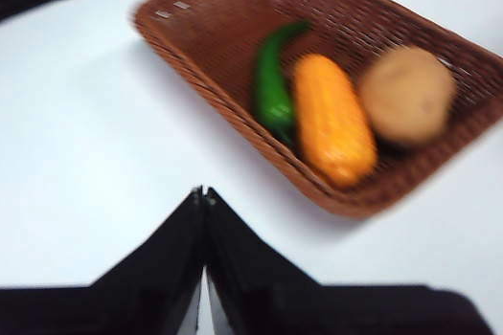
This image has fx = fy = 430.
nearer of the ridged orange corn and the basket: the ridged orange corn
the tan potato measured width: 2.4 inches
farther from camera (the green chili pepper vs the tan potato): the green chili pepper
